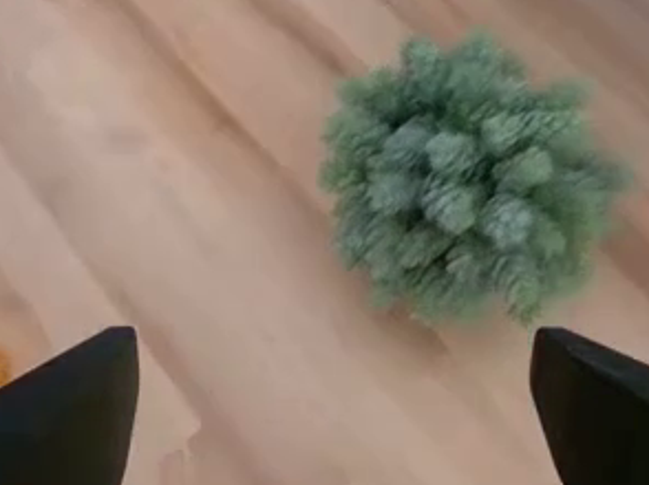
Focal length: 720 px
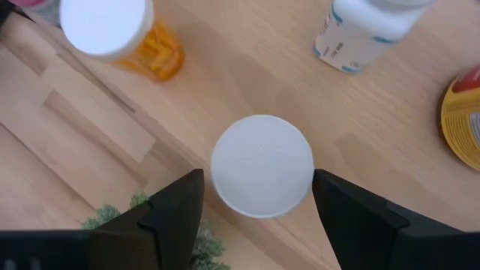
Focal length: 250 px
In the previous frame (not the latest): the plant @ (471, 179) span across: 5.5 inches
